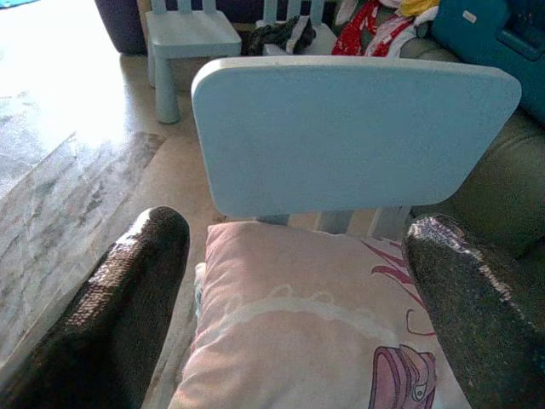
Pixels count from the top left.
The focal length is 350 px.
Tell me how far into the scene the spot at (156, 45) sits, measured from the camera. 106.1 cm
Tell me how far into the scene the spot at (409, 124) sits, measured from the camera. 36.4 cm
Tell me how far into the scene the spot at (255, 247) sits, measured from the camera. 40.0 cm
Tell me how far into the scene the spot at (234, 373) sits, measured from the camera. 30.6 cm
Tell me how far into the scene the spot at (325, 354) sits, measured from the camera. 32.0 cm
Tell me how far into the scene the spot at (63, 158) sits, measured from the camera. 108.3 cm
